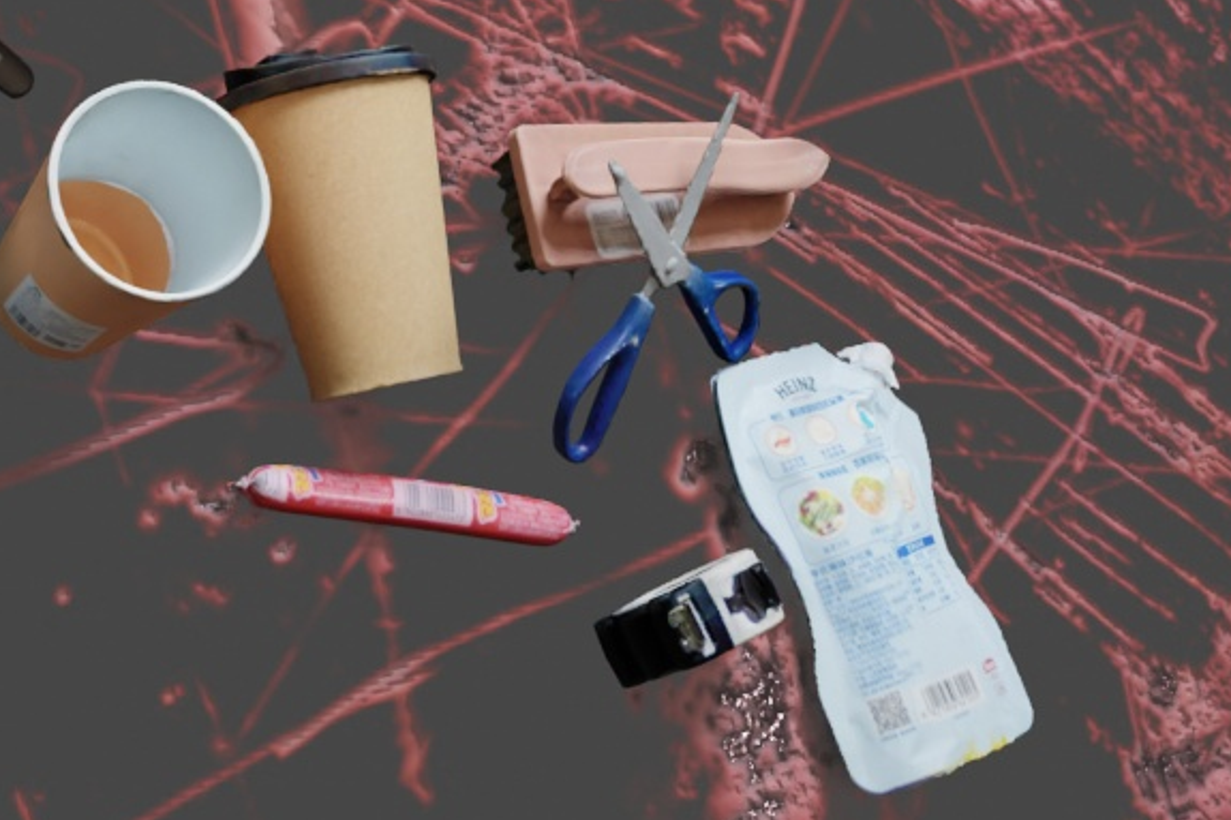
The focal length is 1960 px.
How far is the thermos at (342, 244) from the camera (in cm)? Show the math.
Edges: (312, 51), (384, 388)
Actual size parallel to the image plane ≈ 13.7 cm
Size in the image = √((384 − 312)² + (388 − 51)²) = 345 px
Depth = focal length × actual size ÷ size in the image = 1960 × 13.7 ÷ 345 = 77.8 cm
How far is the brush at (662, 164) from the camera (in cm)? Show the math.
Edges: (496, 166), (830, 162)
Actual size parallel to the image plane ≈ 14.5 cm
Size in the image = √((830 − 496)² + (166 − 162)²) = 334 px
Depth = focal length × actual size ÷ size in the image = 1960 × 14.5 ÷ 334 = 85.1 cm
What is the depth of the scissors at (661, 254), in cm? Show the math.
Edges: (738, 97), (566, 460)
Actual size parallel to the image plane ≈ 16.8 cm
Size in the image = √((738 − 566)² + (460 − 97)²) = 402 px
Depth = focal length × actual size ÷ size in the image = 1960 × 16.8 ÷ 402 = 81.9 cm
